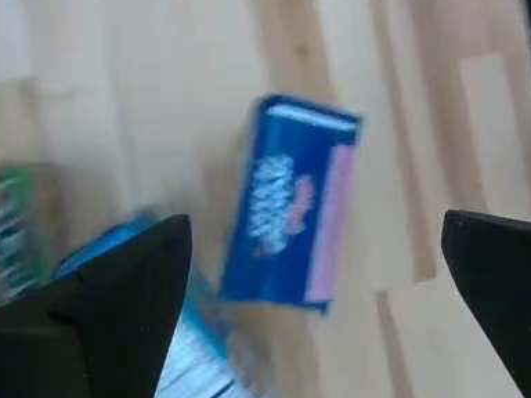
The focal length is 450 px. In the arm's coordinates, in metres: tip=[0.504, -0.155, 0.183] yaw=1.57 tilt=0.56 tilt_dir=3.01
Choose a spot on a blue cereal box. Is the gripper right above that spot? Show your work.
Blue cereal box: pixel (292, 206)
Spot straight below the gripper: (293, 238)
Error right in the picture ~ 0.000 m
Error up in the picture ~ 0.011 m
Picture right, in the arm's axes = (cos(yaw), sin(yaw)) = (cos(1.57), sin(1.57)) = (0.001, 1.000)
Picture up, in the arm's axes = (-sin(yaw), cos(yaw)) = (-1.000, 0.001)
Move = error right * picture right + error up * picture up = 0.000 * (0.001, 1.000) + 0.011 * (-1.000, 0.001) = (-0.011, 0.000) m
Target = tip + move = (0.504, -0.155) + (-0.011, 0.000) = (0.493, -0.155) m
Distance to move = sqrt((-0.011)**2 + 0.000**2) = 0.011 m
Lined up (within 0.02 m)? 0.011 < 0.02, so yes
